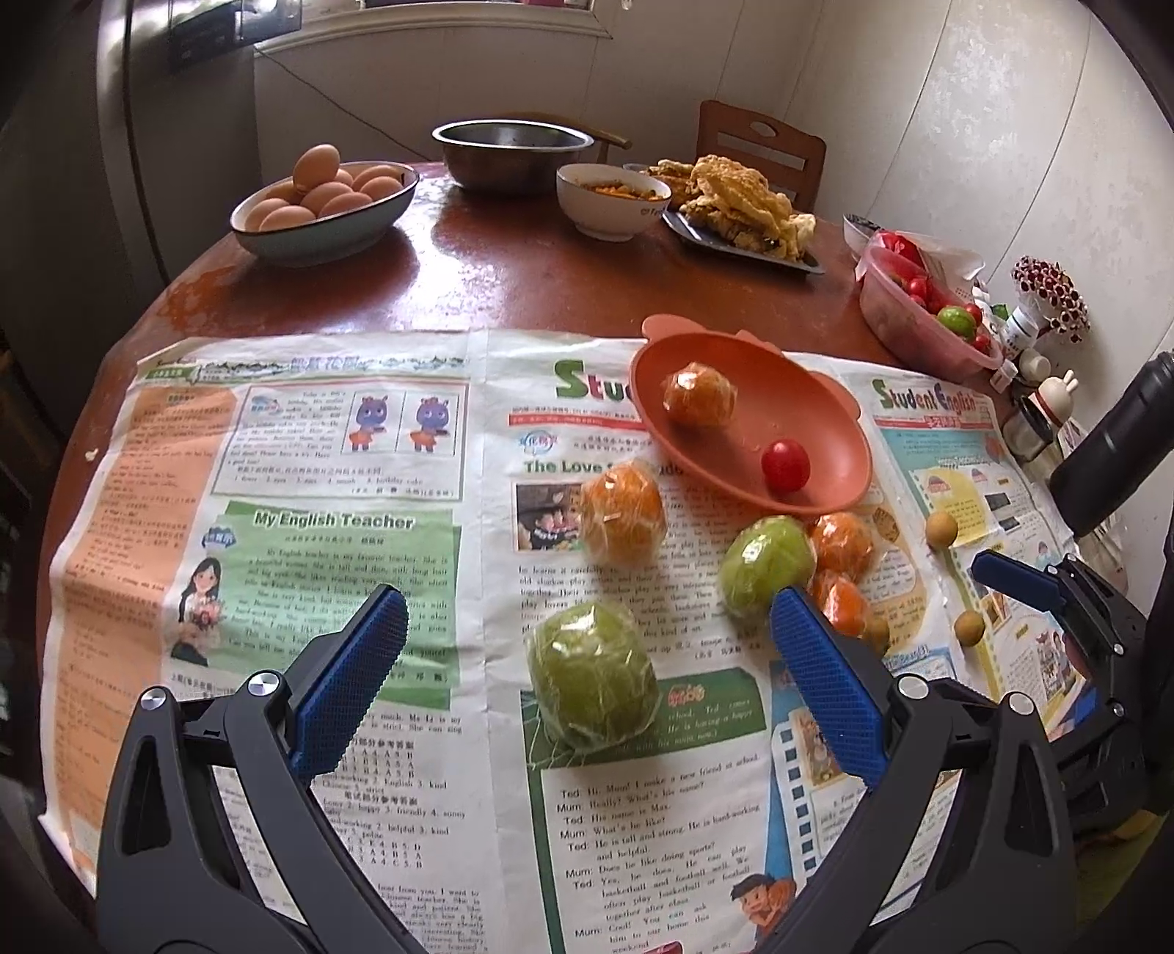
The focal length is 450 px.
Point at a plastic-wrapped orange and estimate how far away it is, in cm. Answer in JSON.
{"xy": [621, 521], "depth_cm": 17.5}
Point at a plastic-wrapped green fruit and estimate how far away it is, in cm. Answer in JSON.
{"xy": [593, 677], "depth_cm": 13.5}
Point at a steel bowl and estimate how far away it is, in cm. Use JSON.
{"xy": [507, 157], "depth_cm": 37.7}
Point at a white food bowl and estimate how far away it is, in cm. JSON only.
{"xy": [601, 216], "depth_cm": 36.8}
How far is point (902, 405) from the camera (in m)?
0.331
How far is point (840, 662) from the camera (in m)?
0.078
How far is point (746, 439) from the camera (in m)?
0.262
